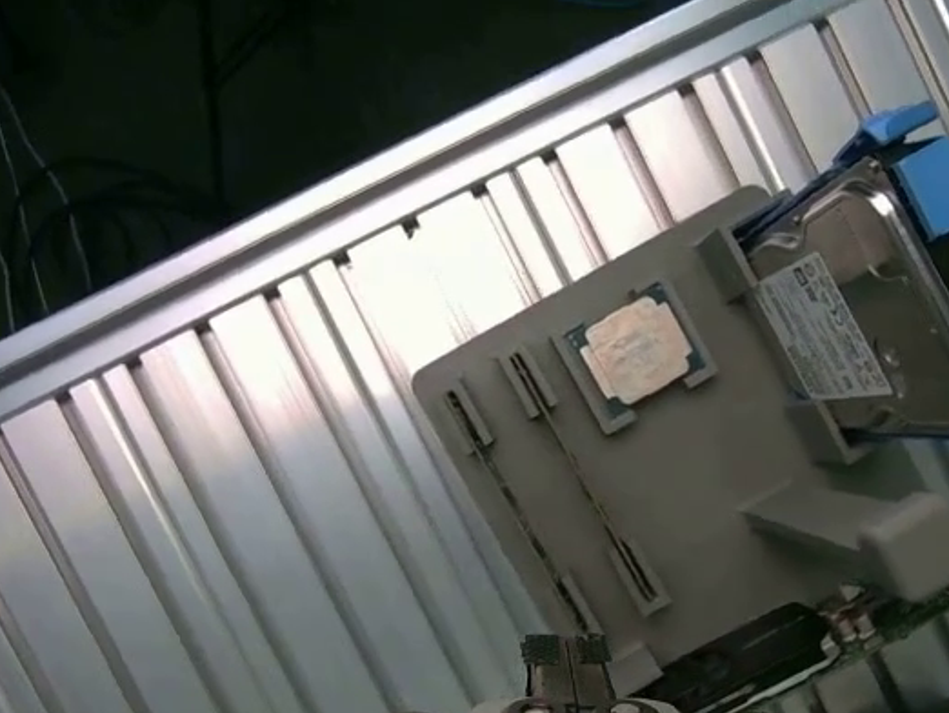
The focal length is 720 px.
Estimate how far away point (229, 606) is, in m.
0.369
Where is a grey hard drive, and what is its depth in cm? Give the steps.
Position in the image: (853, 302)
Opposite edges: (800, 204), (921, 433)
Apparent span = √((921 - 800)² + (433 - 204)²) = 259 px
Physical span ≈ 9.9 cm
Depth = focal length · physical span / apparent span = 720 · 9.9 / 259 = 27.5 cm
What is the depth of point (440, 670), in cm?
37.1
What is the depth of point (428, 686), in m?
0.371
